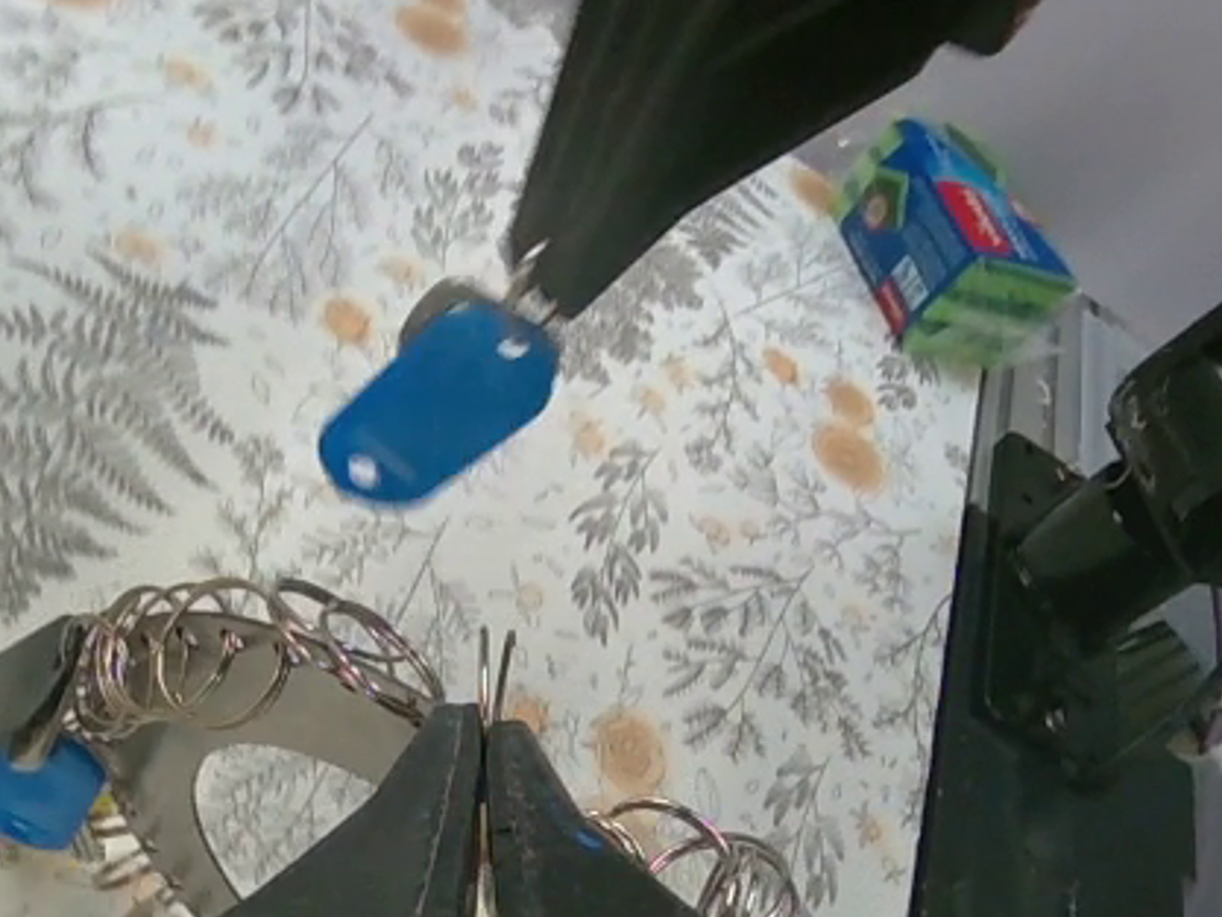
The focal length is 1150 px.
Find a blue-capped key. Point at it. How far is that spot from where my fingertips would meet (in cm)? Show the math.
Where the fingertips would meet: at (482, 741), depth ≈ 14.9 cm
Blue-capped key: at (473, 373), depth ≈ 17.4 cm
Ahead = object depth - fingertip depth = 17.4 - 14.9 = 2.5 cm
Right of the fingertips ≈ -0.2 cm
Down from the fingertips ≈ -5.3 cm
Distance = sqrt(ahead^2 + right^2 + down^2) = sqrt(2.5^2 + (-0.2)^2 + (-5.3)^2) = 5.9 cm
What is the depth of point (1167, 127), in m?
0.646
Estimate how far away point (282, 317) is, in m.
0.431
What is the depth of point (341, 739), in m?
0.168
